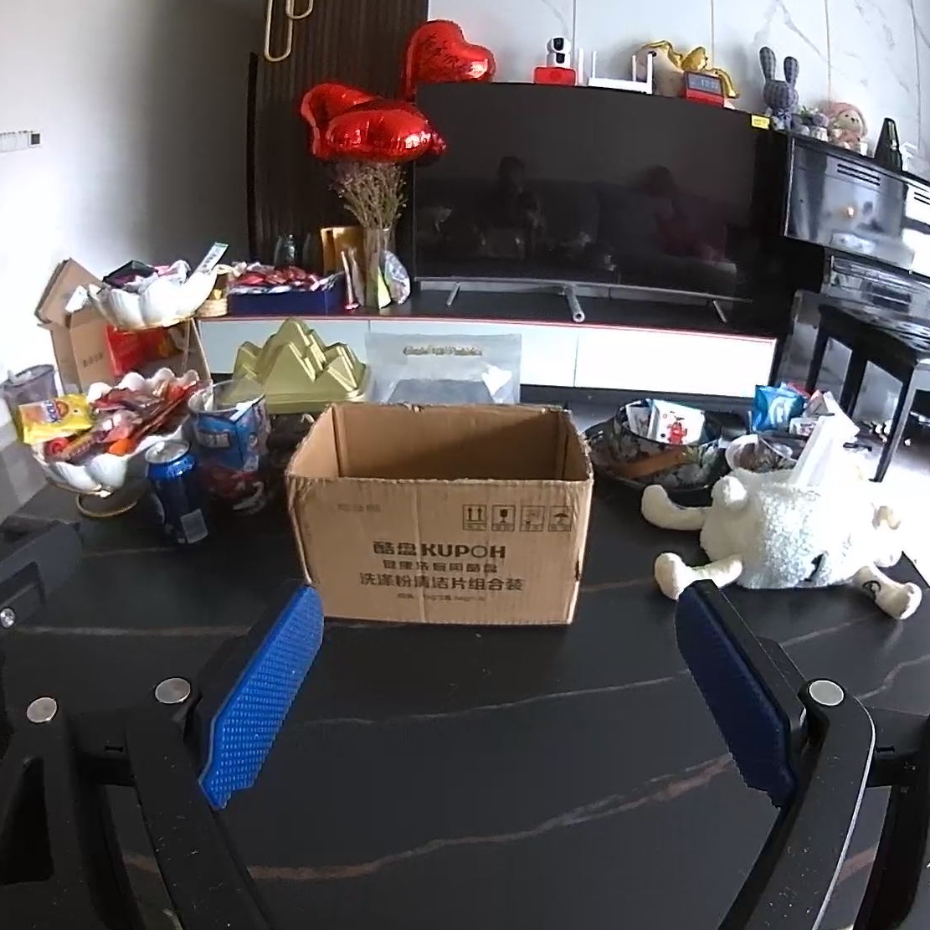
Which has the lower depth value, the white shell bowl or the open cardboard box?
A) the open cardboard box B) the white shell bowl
A) the open cardboard box
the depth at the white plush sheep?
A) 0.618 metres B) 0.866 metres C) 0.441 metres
C) 0.441 metres
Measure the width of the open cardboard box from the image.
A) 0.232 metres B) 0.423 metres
A) 0.232 metres
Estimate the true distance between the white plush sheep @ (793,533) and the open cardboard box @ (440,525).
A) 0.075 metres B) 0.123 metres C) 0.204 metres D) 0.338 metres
D) 0.338 metres
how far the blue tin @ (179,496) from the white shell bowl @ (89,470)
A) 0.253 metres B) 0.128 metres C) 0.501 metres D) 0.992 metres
B) 0.128 metres
